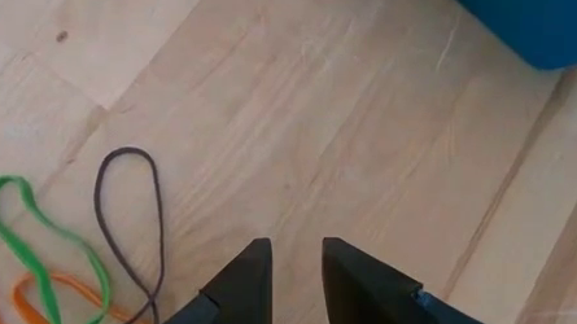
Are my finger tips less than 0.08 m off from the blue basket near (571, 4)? No
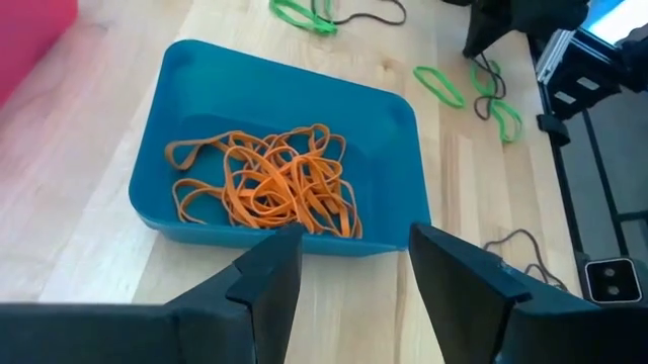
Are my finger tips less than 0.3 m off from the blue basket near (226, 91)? Yes
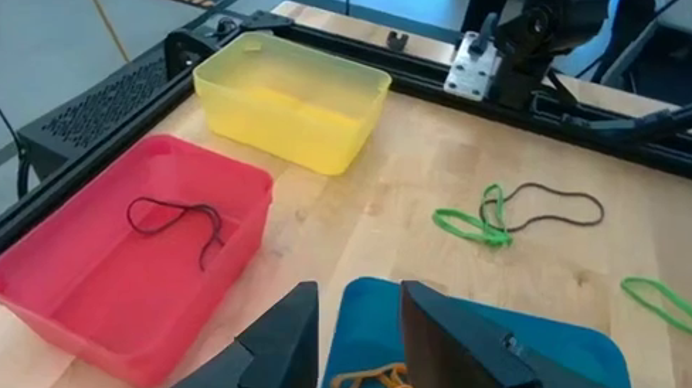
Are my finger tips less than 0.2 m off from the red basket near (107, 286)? No
